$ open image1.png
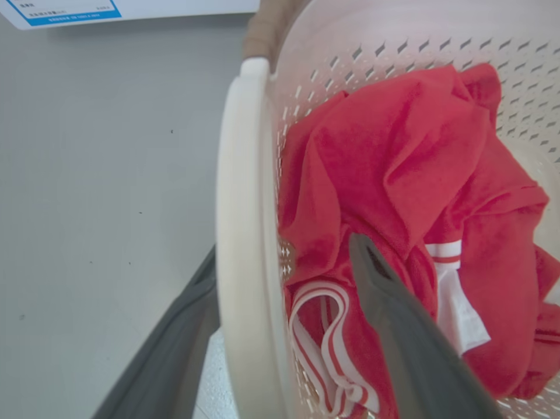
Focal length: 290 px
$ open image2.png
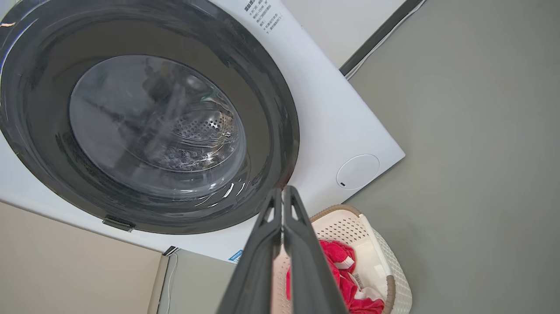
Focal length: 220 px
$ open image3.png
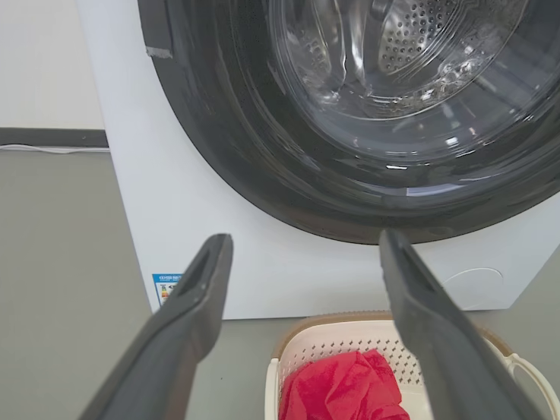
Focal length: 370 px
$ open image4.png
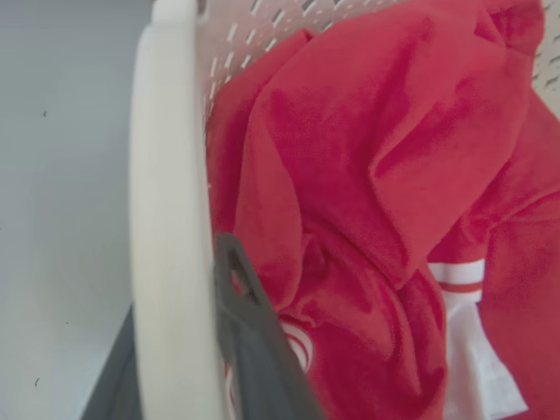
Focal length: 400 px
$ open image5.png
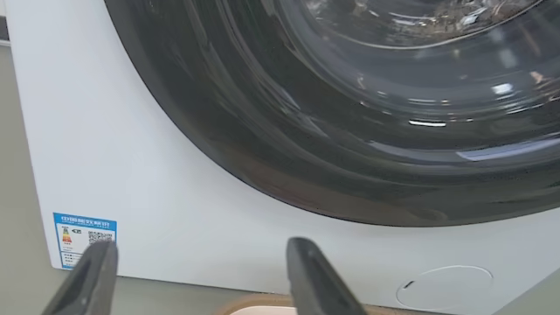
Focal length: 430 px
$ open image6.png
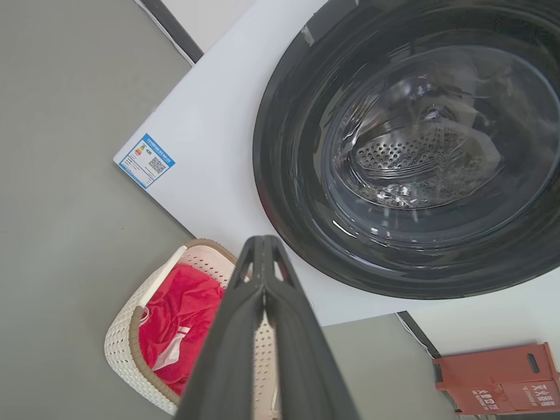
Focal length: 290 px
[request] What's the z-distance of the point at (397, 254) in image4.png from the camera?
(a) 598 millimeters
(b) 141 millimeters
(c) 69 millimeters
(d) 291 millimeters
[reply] (b)
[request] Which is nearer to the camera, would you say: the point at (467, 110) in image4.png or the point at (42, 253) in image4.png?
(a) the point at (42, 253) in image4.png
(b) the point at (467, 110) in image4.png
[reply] (b)
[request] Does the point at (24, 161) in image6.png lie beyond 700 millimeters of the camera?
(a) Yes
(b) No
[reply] (b)
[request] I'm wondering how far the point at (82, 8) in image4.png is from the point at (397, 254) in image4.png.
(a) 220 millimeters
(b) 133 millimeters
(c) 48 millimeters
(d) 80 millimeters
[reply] (a)
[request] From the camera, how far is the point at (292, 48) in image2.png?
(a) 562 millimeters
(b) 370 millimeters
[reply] (b)
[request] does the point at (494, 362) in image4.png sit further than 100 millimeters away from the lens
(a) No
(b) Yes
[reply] (b)
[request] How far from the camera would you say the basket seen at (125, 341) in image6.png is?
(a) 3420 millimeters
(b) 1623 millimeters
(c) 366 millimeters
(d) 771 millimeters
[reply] (c)
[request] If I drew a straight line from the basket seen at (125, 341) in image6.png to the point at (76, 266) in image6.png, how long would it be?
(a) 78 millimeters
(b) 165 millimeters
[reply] (b)
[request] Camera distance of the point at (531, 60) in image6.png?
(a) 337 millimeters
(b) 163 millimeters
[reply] (a)
